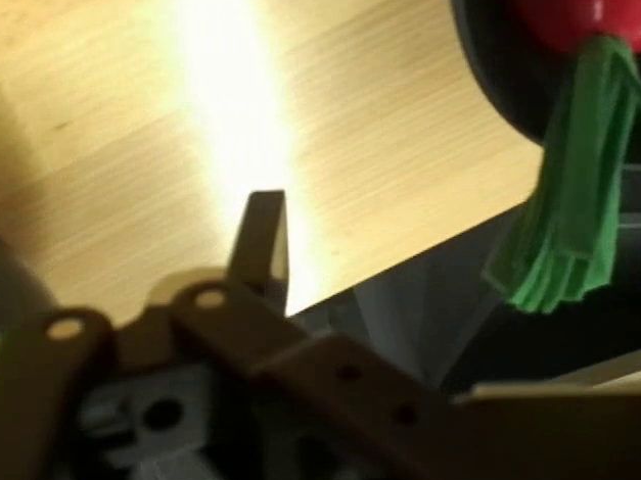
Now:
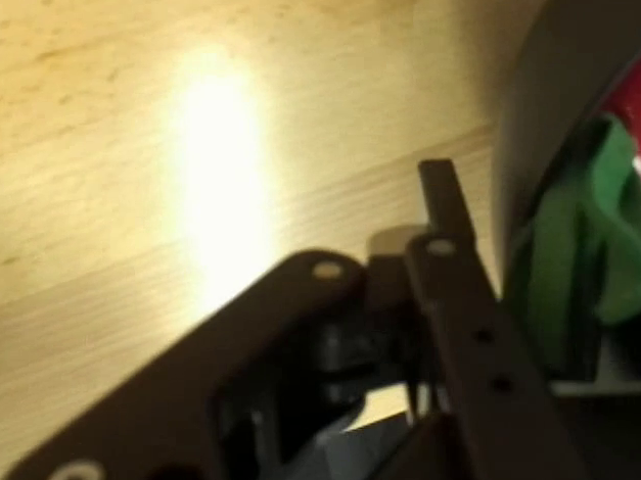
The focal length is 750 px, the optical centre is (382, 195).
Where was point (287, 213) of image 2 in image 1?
[301, 59]
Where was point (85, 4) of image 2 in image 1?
out of view
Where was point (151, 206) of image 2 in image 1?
[180, 62]
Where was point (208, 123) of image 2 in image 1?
out of view
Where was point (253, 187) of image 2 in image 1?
[269, 34]
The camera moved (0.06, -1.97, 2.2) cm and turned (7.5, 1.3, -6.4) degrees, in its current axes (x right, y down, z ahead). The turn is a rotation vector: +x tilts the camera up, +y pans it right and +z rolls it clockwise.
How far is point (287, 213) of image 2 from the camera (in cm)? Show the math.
Match in image 1: (301, 59)
Lens distortion: small
With the camera's turn undone = (301, 59) rotated by (-7.5, -1.3, 6.4) degrees = (295, 149)
Disparity in y = 149 - 213 = -64 px
Pixels from centre = 149 - 195 = -46 px
Depth = (focal length × move down - pixels from centre × move ahead) / disparity = (750 × (-1.97) - (-46) × 2.2) / (-64) = (-1477.5 - (-101.2)) / (-64) = -1376.3 / (-64) = 21.5 cm
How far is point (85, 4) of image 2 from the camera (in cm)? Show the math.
Match in image 1: out of view, so can't triangulate
Depth ≈ 15.7 cm
